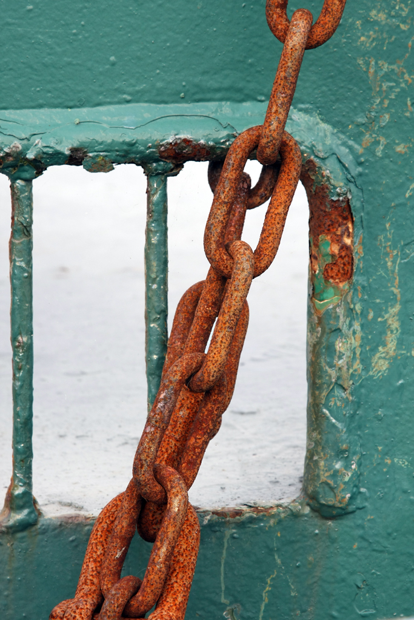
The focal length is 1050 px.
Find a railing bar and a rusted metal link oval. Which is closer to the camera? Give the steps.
Railing bar: pixel (21, 356), depth ~ 71.3 cm
Rusted metal link oval: pixel (284, 86), depth ~ 58.4 cm
Depths: 58.4 < 71.3
Answer: rusted metal link oval
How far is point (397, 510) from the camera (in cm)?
74.0
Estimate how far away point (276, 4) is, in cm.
60.3
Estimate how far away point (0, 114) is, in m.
0.681
